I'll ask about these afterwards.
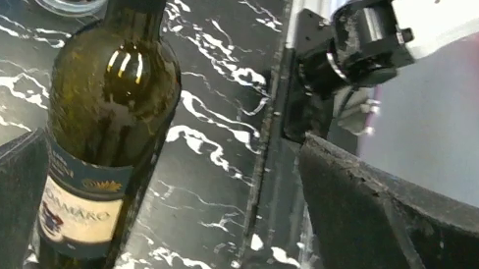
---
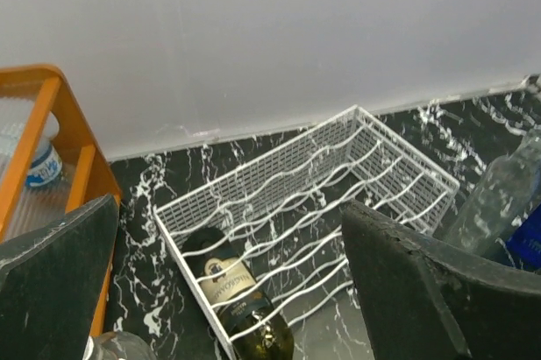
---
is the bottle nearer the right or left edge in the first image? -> Left
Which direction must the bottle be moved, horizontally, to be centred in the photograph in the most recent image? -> Left
